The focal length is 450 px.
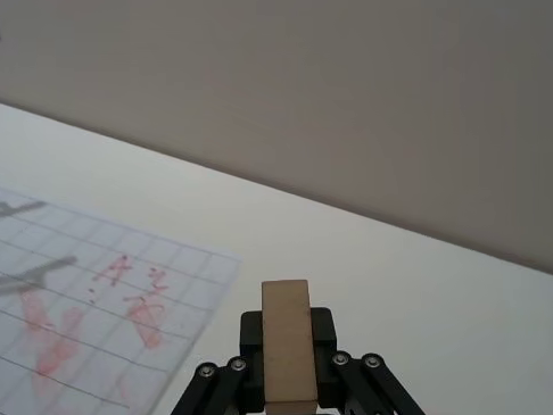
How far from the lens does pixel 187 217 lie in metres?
0.397

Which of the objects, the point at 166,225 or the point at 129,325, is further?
the point at 166,225

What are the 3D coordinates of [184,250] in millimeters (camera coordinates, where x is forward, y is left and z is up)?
(364, 75, -35)

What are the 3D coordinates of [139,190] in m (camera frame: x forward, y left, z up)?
(0.423, 0.130, 0.016)

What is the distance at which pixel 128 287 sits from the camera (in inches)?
12.95

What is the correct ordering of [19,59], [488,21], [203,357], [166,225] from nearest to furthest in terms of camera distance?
1. [203,357]
2. [488,21]
3. [166,225]
4. [19,59]

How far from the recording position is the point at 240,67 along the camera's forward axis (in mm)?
423

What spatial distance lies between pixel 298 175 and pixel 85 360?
265mm

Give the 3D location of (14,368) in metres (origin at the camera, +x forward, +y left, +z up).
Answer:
(0.273, 0.162, -0.100)

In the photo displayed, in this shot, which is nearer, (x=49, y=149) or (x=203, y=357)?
(x=203, y=357)

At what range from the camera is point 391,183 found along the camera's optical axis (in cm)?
43.3

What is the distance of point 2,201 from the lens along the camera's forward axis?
1.287 feet

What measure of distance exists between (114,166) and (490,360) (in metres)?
0.375

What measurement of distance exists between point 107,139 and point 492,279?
413 mm

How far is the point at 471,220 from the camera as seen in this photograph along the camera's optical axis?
16.71 inches

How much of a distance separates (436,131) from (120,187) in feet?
0.967

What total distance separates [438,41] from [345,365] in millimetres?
298

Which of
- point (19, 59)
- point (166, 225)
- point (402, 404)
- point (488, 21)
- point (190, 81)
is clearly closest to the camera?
point (402, 404)

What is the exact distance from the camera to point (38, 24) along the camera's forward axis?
478 mm

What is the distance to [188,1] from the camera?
40.6 cm

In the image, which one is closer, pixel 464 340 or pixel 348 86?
pixel 464 340

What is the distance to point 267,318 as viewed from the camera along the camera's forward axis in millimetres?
156

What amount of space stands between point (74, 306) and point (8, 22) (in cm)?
36.1
